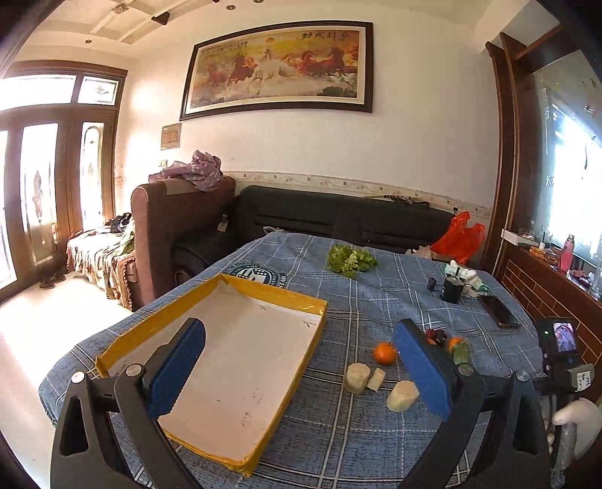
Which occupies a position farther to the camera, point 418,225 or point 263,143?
point 263,143

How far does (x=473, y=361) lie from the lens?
0.292 meters

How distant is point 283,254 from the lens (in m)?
0.693

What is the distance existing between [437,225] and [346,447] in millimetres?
1677

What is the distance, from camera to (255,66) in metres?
1.595

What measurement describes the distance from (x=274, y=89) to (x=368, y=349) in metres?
2.077

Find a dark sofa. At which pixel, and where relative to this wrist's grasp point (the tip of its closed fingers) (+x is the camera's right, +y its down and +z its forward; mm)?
[339, 222], offset (280, -254, 1492)

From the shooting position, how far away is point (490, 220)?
150.3 centimetres

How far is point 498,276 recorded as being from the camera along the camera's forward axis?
116.1 cm

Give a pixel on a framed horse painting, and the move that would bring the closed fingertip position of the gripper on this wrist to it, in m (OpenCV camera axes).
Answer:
(277, 70), offset (-0.201, -1.661, 1.444)

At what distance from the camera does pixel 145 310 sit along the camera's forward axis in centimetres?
34.5

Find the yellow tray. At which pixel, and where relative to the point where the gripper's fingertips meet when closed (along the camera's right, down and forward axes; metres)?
[158,327], offset (-0.222, 0.083, 0.172)

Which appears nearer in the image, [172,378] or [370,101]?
[172,378]

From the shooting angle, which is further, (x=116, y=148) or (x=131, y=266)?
(x=116, y=148)

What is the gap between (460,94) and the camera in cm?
125.0

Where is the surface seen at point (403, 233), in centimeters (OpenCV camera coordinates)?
(74.9, -14.4, 154.8)

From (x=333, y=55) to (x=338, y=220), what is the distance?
1474 mm

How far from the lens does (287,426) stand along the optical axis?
20.5 centimetres

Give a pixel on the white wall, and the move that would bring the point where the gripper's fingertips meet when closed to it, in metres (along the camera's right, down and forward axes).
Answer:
[414, 151], offset (0.911, -0.848, 1.419)

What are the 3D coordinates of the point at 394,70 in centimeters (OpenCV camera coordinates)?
(78.3, -151.5, 135.6)

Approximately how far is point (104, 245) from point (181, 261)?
95.5cm
